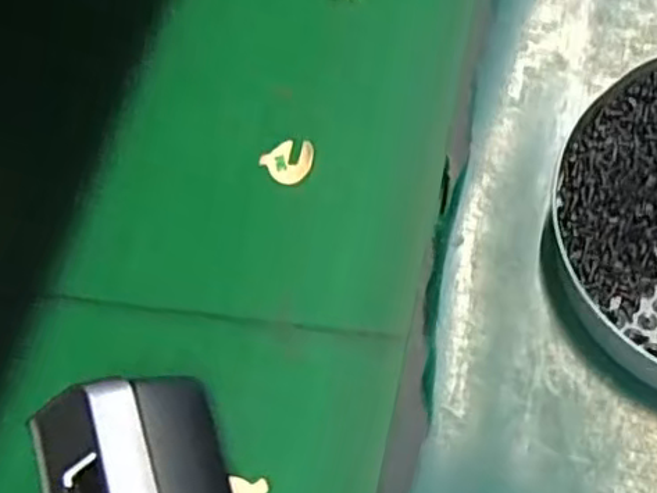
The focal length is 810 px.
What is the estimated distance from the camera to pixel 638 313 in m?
0.218

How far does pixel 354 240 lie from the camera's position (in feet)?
0.912

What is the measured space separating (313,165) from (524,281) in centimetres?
9.1

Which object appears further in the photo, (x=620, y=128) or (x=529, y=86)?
(x=529, y=86)

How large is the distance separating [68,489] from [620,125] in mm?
193

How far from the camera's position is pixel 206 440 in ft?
0.824

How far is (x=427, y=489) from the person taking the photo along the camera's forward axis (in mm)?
224

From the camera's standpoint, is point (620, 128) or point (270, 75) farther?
point (270, 75)

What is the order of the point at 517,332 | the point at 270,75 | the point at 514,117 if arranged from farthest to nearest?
1. the point at 270,75
2. the point at 514,117
3. the point at 517,332

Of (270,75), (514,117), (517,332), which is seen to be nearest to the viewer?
(517,332)

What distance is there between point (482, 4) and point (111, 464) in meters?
0.193

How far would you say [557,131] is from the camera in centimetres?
26.2

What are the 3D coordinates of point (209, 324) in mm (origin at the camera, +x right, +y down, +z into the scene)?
(-38, 25, 278)

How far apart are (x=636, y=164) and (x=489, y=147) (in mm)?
51

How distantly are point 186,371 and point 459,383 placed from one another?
94 millimetres

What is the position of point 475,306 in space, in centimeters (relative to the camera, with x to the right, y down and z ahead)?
(4.5, 1.8, 24.2)

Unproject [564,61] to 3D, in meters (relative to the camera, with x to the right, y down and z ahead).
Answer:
(0.082, -0.065, 0.274)

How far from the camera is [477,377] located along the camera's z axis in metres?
0.235

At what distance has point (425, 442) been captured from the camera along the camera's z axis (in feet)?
0.751

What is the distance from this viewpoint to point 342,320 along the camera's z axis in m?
0.264

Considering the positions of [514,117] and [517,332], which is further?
[514,117]

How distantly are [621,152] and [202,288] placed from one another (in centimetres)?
14.4

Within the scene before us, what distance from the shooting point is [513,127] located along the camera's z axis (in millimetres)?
266
